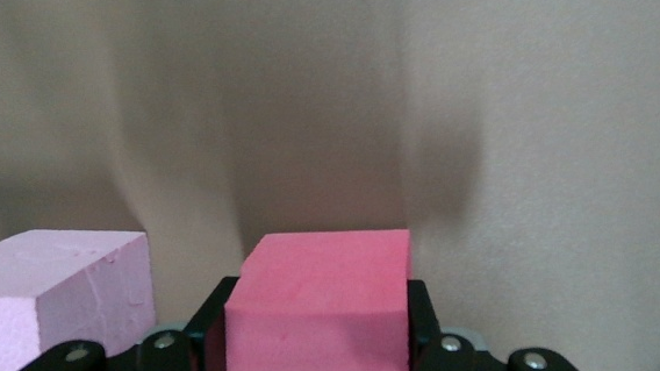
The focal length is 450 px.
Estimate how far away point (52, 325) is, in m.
0.146
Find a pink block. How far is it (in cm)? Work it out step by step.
Location: (317, 332)
Edges: (227, 325), (407, 325)
Size in the image = 407 - 227 = 180 px
True size ~ 5.1 cm
Distance = focal length * true size / size in the image = 450 * 5.1 / 180 = 12.8 cm
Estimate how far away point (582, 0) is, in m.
0.160
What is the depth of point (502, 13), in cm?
16.4
